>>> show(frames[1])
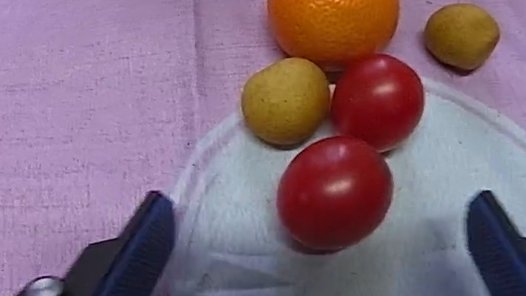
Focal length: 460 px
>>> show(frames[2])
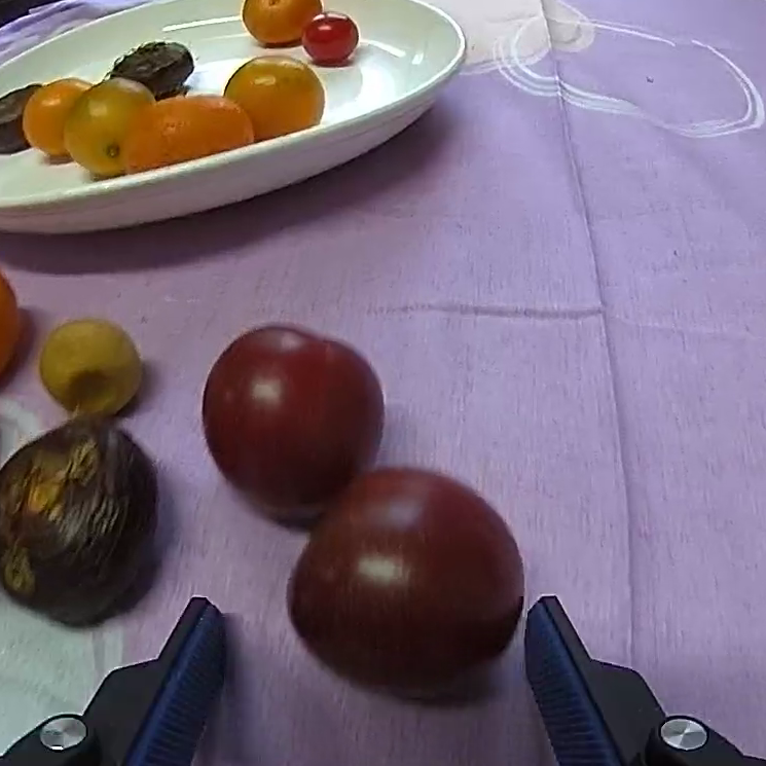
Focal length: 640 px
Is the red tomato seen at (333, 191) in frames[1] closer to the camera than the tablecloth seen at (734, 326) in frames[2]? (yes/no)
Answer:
Yes.
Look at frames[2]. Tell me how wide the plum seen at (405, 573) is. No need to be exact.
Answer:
~38mm.
